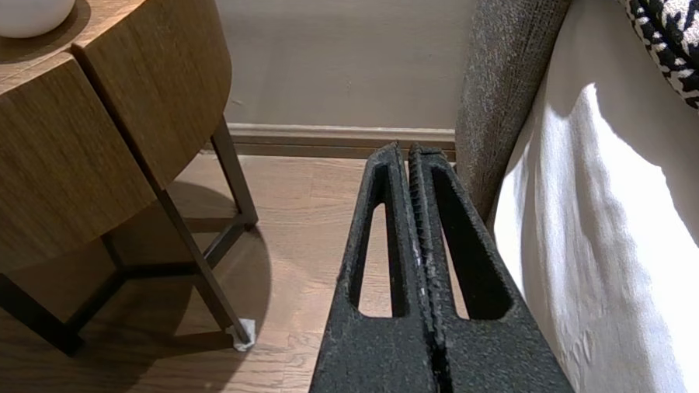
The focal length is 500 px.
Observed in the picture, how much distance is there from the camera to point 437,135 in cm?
84.7

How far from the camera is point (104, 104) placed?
1.179 ft

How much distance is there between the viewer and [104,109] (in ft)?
1.16

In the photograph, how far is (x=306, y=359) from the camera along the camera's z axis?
0.76 metres

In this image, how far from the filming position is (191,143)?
0.45 m

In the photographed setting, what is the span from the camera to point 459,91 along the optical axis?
2.485 ft

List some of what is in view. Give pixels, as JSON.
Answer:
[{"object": "bed", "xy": [599, 249]}]

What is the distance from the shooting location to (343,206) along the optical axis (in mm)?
943

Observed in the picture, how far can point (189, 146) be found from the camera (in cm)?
44.9
